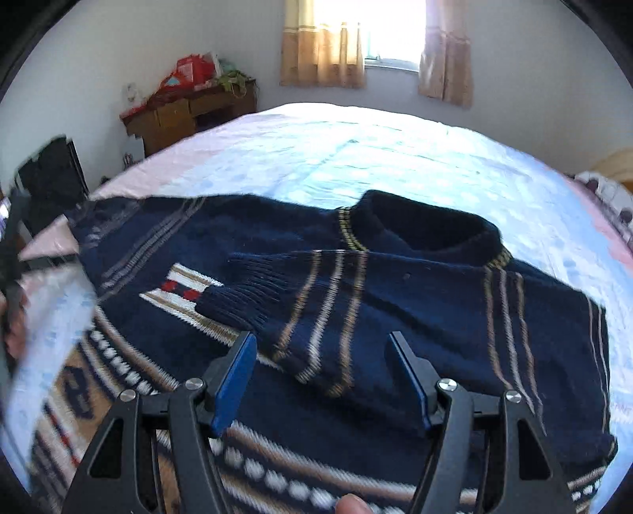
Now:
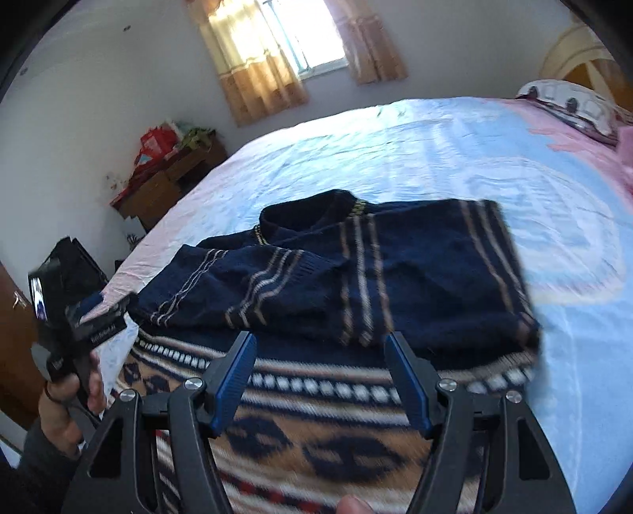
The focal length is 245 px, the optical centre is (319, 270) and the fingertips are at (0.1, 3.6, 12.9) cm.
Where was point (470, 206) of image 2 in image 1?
[592, 306]
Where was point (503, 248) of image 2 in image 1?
[605, 360]
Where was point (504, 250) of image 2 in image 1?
[605, 364]
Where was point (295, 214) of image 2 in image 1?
[410, 221]
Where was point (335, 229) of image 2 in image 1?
[480, 276]
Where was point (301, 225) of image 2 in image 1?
[418, 242]
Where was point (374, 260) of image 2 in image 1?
[523, 342]
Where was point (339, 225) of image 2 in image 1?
[485, 273]
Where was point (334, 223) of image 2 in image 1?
[477, 266]
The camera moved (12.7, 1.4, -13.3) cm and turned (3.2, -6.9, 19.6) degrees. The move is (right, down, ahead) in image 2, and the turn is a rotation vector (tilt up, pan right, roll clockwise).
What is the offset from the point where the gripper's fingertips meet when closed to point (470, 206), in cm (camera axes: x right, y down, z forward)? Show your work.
In image 1: (592, 306)
Lens distortion: too large to triangulate
Depth ≈ 22.6 cm
Right of the camera ≈ 16.7 cm
Down from the camera ≈ -7.1 cm
Offset = (right, down, depth) - fingertips = (16.7, -7.1, 22.6) - (0.1, 3.6, 12.9) = (16.6, -10.7, 9.7) cm
Between the fingers? no
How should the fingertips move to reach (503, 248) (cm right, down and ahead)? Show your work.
In image 1: (605, 360)
Lens distortion: too large to triangulate
Depth ≈ 18.2 cm
Right of the camera ≈ 17.5 cm
Down from the camera ≈ -2.1 cm
Offset = (right, down, depth) - fingertips = (17.5, -2.1, 18.2) - (0.1, 3.6, 12.9) = (17.4, -5.7, 5.3) cm
Between the fingers? no
